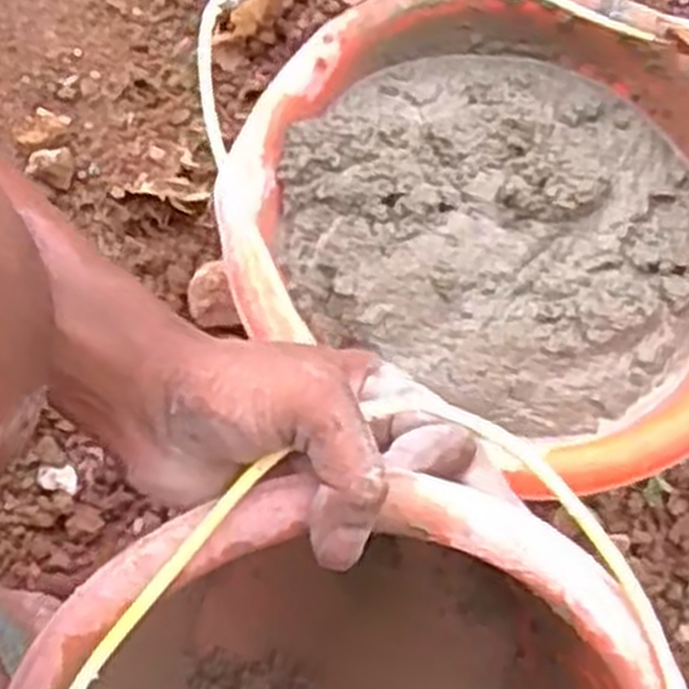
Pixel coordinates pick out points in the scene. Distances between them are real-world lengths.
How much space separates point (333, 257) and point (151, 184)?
0.182m

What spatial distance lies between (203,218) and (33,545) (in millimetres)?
227

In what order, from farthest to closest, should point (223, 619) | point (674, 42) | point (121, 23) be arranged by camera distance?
1. point (121, 23)
2. point (223, 619)
3. point (674, 42)

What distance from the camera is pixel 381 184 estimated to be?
0.556 metres

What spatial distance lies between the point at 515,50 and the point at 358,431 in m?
0.317

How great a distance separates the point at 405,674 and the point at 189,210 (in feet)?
1.013

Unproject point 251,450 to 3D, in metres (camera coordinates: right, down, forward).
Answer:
(-0.032, 0.036, 0.370)

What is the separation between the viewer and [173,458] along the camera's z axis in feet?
1.266

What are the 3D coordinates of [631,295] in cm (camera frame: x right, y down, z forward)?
(14.8, -2.6, 53.5)

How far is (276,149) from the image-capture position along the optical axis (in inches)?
21.90

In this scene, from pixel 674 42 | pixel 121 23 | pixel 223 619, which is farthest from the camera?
pixel 121 23

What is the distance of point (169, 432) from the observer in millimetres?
379

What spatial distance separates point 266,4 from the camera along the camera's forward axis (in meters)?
0.670

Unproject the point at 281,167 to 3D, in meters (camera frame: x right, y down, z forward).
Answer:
(-0.034, -0.097, 0.562)

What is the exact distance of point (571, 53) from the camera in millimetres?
575

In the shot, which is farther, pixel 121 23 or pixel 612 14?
pixel 121 23

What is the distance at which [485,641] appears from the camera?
1.944ft

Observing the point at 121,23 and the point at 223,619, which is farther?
the point at 121,23

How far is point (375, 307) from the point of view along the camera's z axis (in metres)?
0.534

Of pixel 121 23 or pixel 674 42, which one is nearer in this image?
pixel 674 42

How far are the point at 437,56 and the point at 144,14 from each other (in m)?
0.210

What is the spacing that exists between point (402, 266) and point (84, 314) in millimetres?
191

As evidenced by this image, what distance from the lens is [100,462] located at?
667mm
